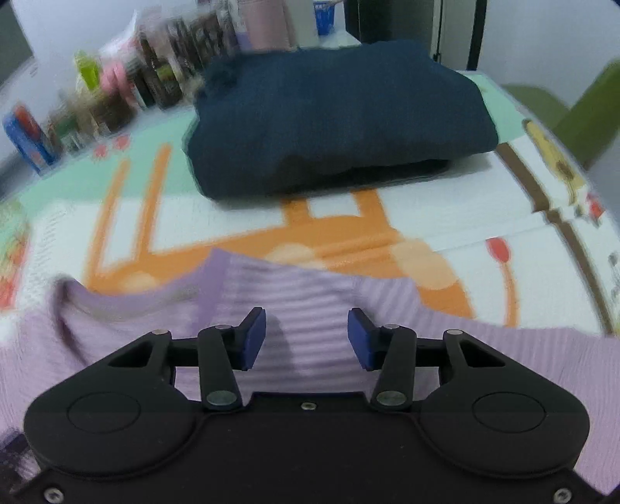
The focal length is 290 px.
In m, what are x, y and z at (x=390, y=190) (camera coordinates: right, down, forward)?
(0.072, -0.054, 0.246)

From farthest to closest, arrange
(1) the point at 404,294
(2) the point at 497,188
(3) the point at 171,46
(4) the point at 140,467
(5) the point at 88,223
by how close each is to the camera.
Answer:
(3) the point at 171,46
(5) the point at 88,223
(2) the point at 497,188
(1) the point at 404,294
(4) the point at 140,467

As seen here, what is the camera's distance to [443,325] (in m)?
0.161

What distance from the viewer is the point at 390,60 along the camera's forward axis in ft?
0.889

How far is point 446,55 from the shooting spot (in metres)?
1.297

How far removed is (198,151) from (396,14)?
237.1 cm

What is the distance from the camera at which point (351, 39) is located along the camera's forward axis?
469mm

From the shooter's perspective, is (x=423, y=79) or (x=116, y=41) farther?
(x=116, y=41)

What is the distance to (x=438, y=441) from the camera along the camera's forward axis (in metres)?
0.042

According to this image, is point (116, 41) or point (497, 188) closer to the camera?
point (497, 188)

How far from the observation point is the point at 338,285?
0.183 meters

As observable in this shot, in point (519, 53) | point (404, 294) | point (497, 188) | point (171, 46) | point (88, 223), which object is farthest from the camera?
point (519, 53)

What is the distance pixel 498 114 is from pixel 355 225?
0.936 feet

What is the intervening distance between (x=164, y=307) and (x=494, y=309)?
0.241 m

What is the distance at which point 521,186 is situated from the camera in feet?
0.766

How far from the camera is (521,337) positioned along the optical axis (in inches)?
6.03

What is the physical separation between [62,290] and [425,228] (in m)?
0.328

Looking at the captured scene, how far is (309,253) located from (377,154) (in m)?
0.097

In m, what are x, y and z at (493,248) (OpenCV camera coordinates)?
(0.148, -0.002, 0.199)

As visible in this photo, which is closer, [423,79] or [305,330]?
[305,330]

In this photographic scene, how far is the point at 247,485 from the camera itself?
35 mm

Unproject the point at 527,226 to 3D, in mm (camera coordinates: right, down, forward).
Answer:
(199, -22, 207)

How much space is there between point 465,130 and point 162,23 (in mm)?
490
